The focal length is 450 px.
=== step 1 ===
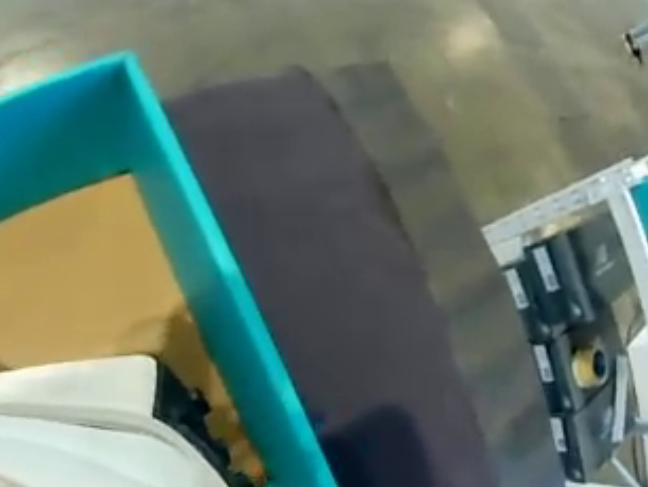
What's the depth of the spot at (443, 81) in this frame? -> I'd estimate 174.9cm.
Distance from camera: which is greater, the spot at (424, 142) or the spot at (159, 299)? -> Farther: the spot at (424, 142)
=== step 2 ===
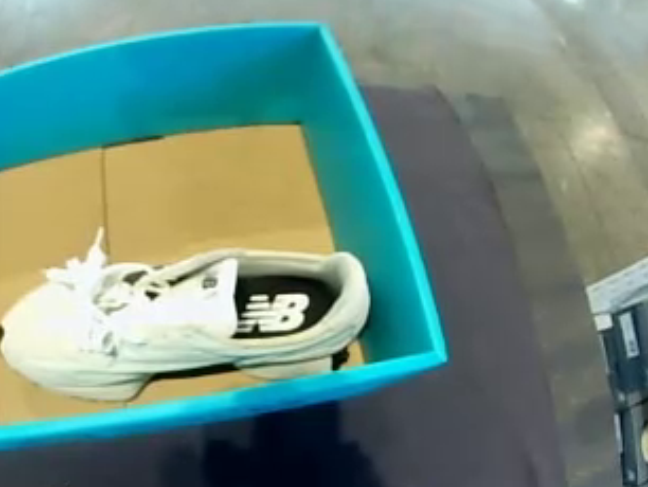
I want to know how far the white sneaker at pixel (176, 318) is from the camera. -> The white sneaker at pixel (176, 318) sits about 25.7cm away.
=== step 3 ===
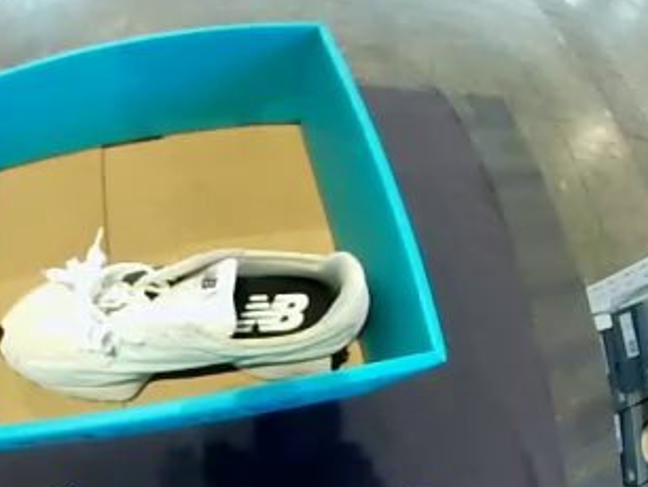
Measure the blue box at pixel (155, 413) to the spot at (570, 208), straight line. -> Best guess: 184.7cm.
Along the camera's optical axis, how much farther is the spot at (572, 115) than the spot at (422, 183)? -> Looks like 145.3cm.
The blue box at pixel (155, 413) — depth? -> The camera is 21.1cm from the blue box at pixel (155, 413).
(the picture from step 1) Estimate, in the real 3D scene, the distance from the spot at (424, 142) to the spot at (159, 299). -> I'd say 32.4cm.
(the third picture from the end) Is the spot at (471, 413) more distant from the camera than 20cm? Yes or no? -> Yes
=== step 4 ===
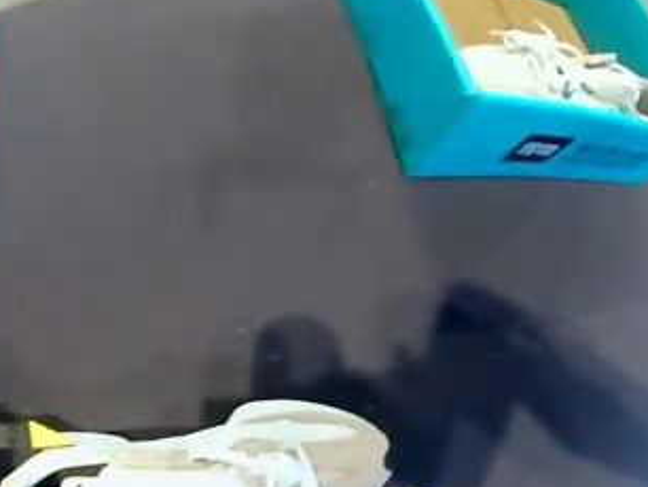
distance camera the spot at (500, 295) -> Close to 39.5cm.
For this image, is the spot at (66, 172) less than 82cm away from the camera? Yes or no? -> Yes
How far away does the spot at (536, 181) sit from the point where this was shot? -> Roughly 43.9cm.
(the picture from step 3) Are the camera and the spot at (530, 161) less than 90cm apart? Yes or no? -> Yes
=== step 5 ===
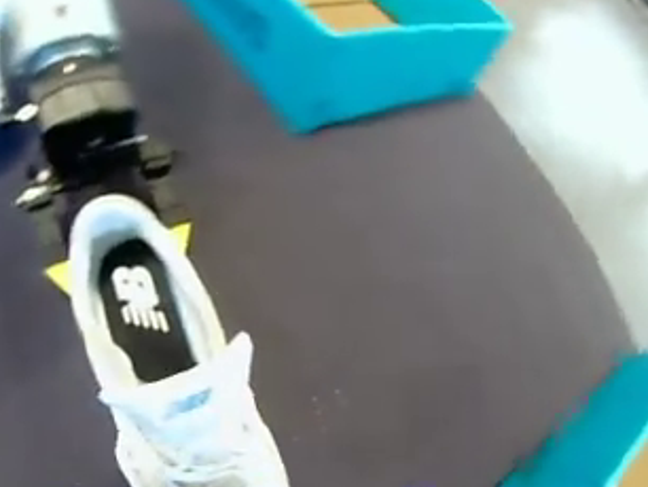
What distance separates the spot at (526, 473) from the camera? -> About 36.2cm from the camera.
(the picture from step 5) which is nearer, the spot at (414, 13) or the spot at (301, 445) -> The spot at (301, 445) is closest.
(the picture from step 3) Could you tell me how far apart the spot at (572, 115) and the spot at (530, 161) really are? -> roughly 179.2cm
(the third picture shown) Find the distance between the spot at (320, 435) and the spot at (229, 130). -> Estimated: 31.7cm.
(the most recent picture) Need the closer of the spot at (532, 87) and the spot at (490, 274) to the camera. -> The spot at (490, 274), it seems.
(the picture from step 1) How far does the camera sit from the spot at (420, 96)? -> The camera is 166.0cm from the spot at (420, 96).
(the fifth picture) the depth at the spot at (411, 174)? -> About 49.9cm from the camera.
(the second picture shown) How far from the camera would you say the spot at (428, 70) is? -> Roughly 178.2cm.
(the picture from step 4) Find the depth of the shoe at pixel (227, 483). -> It's about 23.1cm away.
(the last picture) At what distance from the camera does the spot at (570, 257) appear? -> About 53.5cm from the camera.
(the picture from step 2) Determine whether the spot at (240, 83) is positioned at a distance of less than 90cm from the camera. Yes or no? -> Yes
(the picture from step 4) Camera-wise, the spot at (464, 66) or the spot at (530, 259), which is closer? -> Pretty sure it's the spot at (464, 66).
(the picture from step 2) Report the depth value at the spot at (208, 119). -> 43.7cm.
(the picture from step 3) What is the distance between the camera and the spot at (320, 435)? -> Close to 35.4cm.
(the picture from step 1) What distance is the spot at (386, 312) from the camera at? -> 39.3cm.
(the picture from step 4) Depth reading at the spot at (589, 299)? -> It's roughly 41.7cm from the lens.
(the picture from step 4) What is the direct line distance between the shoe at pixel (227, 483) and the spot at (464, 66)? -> I get 31.1cm.
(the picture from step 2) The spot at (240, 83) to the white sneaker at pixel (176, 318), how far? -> They're about 24.6cm apart.
